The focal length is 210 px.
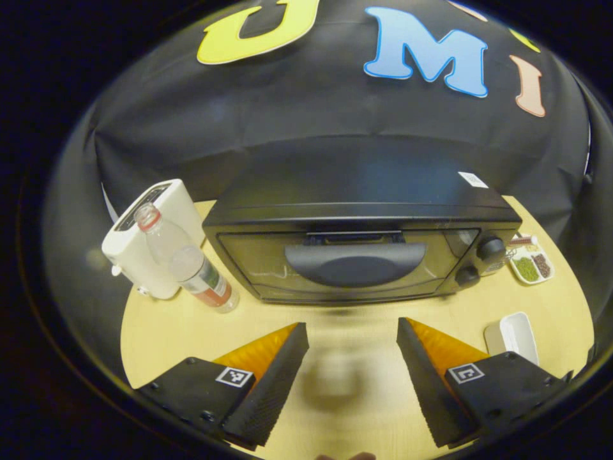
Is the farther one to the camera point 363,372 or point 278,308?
point 278,308

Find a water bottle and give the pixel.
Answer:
(189, 268)

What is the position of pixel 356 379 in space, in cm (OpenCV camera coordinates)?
(5.1, 21.7, 19.0)

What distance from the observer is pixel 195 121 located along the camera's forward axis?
0.44 metres

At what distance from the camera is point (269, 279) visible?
0.22 metres

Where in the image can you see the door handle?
(354,262)

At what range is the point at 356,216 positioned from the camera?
141 mm

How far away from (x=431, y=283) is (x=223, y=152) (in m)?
0.60

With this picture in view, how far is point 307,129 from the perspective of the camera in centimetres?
46.3

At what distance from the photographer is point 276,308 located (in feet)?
0.96

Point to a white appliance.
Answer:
[129, 249]

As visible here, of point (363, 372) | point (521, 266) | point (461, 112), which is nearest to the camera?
point (363, 372)

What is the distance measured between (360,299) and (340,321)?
0.05 metres

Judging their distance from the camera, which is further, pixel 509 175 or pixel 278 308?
pixel 509 175

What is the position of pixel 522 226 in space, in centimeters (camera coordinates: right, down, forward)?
(55.7, -1.5, 30.9)

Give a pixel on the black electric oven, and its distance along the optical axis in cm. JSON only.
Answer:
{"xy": [359, 217], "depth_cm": 14.0}

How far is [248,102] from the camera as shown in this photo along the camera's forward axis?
408 mm

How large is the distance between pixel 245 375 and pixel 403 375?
0.23m

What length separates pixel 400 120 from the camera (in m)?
0.41

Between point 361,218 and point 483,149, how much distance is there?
634 millimetres

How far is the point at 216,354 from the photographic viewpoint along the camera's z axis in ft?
0.78

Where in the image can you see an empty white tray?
(513,333)
